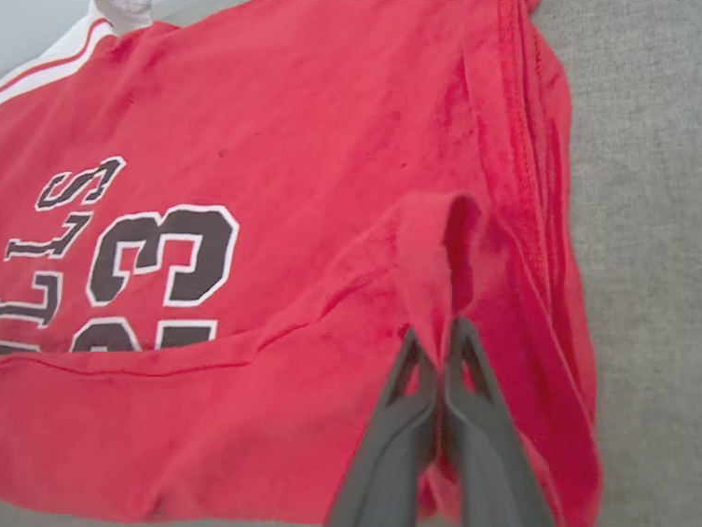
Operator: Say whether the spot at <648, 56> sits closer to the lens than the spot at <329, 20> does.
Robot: yes
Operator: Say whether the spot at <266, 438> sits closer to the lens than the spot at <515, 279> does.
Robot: no
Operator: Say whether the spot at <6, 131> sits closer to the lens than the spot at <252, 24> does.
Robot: no
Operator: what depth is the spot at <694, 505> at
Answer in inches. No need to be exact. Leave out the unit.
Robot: 4
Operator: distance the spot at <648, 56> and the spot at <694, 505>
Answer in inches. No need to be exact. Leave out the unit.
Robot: 6
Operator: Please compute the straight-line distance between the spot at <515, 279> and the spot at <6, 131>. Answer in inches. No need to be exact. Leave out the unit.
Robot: 13
